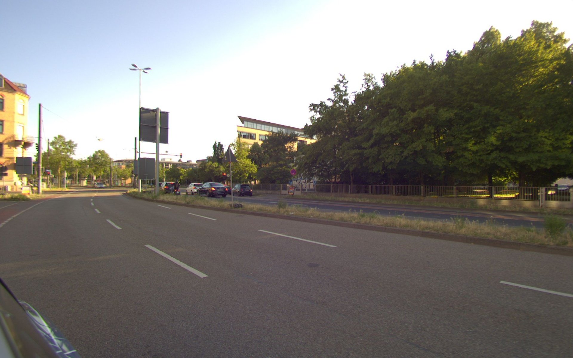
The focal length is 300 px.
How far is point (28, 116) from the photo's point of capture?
4951 centimetres

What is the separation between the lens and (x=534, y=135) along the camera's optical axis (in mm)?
17571

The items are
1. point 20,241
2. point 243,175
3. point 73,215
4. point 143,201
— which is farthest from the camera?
point 243,175

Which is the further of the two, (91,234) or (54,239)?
(91,234)

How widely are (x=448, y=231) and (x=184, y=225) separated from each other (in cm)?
789

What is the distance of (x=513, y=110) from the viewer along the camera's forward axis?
18290 mm

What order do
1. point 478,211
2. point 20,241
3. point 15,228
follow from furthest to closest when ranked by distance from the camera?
point 478,211
point 15,228
point 20,241

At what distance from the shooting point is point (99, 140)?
151 feet

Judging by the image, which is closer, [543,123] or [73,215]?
[73,215]

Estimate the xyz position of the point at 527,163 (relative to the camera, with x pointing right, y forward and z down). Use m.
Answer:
(13.81, 16.78, -0.82)

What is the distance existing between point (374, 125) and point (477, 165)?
768 cm

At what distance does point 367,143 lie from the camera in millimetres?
24462

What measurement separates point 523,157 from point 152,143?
26.0 meters

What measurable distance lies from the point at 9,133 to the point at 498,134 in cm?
6244

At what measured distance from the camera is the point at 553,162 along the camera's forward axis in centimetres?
1621

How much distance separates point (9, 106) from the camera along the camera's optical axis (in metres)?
46.4

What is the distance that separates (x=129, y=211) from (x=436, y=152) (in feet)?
67.8

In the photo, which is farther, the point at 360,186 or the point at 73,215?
the point at 360,186

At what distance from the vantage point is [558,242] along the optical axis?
6.05 metres

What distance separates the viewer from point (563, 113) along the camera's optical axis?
58.9 feet

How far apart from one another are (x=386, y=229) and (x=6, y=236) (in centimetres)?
1054

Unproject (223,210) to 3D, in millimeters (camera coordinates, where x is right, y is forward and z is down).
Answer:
(-2743, 13956, 1476)

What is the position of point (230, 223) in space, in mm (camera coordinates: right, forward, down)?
(-1794, 10317, 1533)
